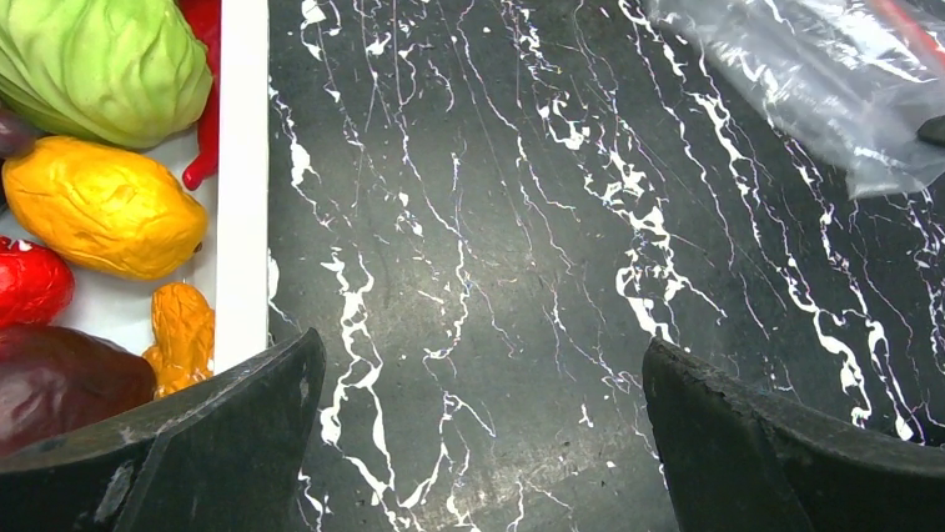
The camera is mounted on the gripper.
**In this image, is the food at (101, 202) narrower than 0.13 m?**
Yes

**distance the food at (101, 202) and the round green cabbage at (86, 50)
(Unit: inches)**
2.6

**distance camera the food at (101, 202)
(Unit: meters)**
0.248

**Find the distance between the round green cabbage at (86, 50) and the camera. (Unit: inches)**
9.0

